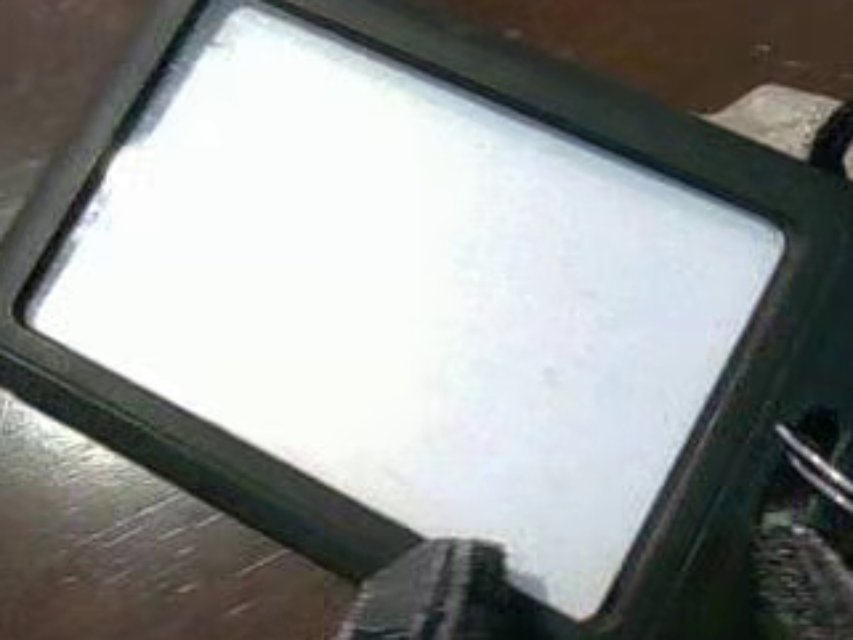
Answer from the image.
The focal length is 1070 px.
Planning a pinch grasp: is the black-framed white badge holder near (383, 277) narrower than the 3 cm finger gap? Nope.
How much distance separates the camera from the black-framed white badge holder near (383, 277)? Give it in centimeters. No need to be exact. 12
